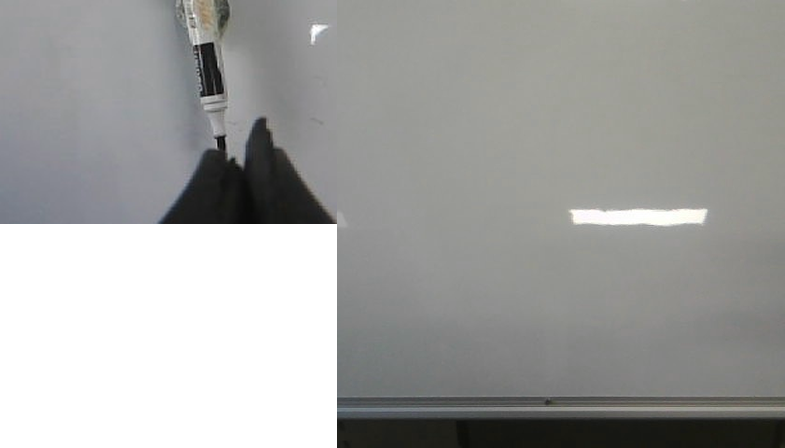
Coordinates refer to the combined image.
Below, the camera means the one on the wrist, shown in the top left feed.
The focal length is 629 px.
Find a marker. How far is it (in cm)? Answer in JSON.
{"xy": [201, 6], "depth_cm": 33.7}
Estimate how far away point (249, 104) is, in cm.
36.0
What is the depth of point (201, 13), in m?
0.337
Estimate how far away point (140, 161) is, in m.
0.360
